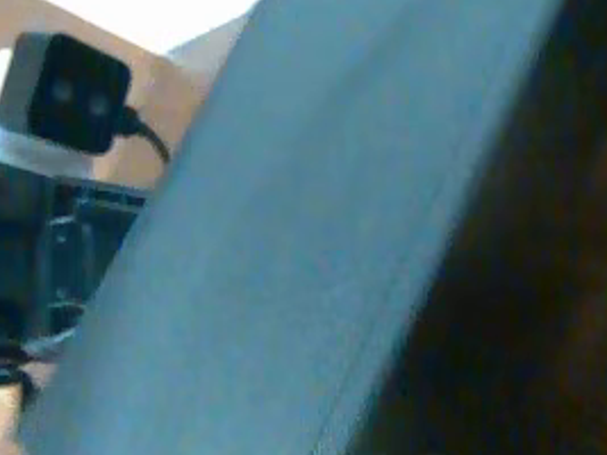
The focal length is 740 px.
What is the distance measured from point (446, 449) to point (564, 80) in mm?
106

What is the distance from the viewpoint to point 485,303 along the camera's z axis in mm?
197

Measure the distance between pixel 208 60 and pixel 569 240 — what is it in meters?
0.488

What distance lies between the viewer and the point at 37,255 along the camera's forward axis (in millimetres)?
287

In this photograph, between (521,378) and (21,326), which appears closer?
(521,378)

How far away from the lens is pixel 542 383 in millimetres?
169

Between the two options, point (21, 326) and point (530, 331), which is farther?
point (21, 326)

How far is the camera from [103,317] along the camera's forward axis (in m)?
0.256

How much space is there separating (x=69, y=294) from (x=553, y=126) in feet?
0.608

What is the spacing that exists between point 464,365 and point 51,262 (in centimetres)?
16.6

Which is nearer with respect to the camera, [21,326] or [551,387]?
[551,387]

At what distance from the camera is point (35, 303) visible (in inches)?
11.12

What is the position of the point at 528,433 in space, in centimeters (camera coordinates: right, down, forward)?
(5.3, 4.8, 16.7)

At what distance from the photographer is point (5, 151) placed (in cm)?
30.7

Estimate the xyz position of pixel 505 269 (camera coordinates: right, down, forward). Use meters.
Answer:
(0.055, 0.011, 0.195)

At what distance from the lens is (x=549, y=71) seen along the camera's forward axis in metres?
0.208

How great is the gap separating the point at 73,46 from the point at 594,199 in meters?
0.224

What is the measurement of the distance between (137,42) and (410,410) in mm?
724

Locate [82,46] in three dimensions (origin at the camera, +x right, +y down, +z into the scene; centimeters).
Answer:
(-8.9, -7.4, 31.7)

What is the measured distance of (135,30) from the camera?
0.804m

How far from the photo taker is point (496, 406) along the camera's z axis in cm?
17.9
